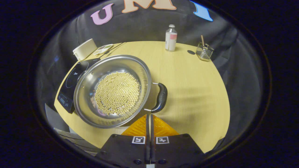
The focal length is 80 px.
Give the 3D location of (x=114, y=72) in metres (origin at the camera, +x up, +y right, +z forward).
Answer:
(0.067, -0.147, 0.285)

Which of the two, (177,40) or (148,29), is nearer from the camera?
(148,29)

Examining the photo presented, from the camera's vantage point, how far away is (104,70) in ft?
0.886

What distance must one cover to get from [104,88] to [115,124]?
0.174 meters

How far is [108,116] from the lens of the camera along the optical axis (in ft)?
0.638

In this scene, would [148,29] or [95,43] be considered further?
[95,43]

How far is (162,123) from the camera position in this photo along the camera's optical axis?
107 mm

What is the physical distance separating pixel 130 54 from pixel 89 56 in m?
0.458

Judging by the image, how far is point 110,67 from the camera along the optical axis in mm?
272

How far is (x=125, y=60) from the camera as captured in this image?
0.810ft

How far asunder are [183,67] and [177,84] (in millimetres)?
119

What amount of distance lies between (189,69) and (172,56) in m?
0.126

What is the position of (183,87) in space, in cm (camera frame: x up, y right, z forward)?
(-0.8, 12.1, 25.1)

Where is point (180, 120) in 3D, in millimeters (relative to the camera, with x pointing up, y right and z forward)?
(-116, 91, 188)

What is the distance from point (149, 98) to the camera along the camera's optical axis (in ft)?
0.782

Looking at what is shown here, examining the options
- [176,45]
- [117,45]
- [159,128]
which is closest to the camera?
[159,128]

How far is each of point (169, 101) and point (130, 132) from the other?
0.174 m

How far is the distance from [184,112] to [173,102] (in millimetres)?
52

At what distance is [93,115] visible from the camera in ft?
0.578

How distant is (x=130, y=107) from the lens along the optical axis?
0.212 metres

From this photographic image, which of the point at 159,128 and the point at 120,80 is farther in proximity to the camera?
the point at 120,80

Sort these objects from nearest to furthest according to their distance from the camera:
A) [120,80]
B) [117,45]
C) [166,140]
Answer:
[166,140]
[120,80]
[117,45]

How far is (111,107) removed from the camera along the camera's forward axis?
8.45 inches
